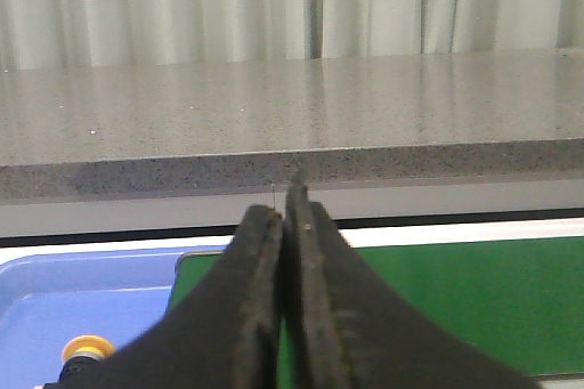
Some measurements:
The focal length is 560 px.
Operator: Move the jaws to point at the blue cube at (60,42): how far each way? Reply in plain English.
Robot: There isn't a blue cube in this view.
